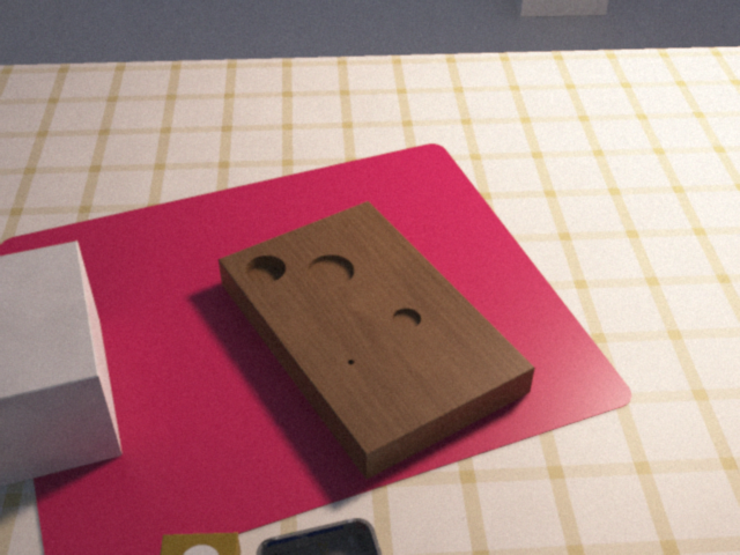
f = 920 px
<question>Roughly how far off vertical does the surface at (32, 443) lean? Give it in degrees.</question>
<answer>0°</answer>
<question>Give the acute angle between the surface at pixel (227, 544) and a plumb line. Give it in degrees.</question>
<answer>90°</answer>
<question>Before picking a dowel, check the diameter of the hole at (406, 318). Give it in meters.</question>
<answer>0.02 m</answer>
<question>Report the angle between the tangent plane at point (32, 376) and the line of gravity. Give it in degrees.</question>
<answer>90°</answer>
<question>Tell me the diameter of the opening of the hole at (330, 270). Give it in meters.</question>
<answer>0.03 m</answer>
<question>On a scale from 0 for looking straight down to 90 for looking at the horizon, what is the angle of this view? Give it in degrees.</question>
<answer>47°</answer>
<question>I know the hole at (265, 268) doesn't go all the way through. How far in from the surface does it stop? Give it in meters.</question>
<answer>0.01 m</answer>
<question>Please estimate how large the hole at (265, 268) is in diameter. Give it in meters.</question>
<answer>0.03 m</answer>
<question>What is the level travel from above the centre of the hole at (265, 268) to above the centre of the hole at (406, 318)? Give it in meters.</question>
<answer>0.11 m</answer>
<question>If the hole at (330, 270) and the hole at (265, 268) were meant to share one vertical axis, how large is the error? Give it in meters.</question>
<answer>0.05 m</answer>
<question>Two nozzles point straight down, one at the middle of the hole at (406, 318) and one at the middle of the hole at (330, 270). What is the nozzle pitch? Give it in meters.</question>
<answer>0.07 m</answer>
